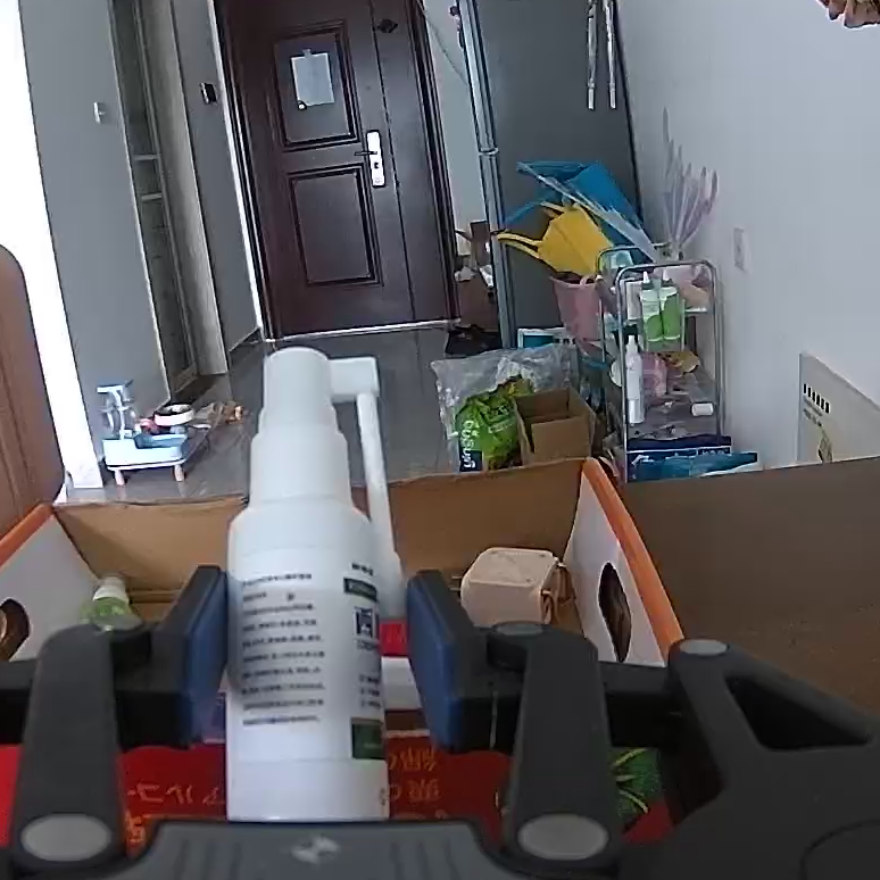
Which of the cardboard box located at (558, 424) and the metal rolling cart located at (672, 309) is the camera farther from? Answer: The cardboard box sits farther back.
